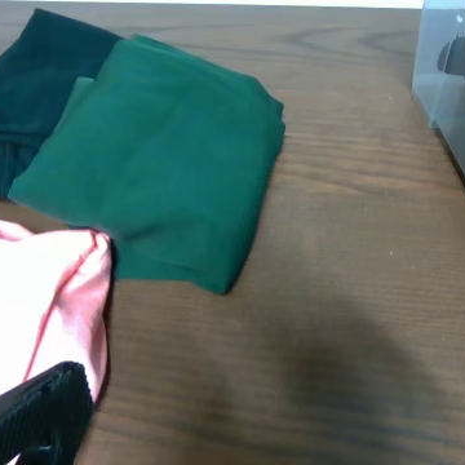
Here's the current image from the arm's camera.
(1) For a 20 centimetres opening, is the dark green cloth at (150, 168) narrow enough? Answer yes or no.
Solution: Yes
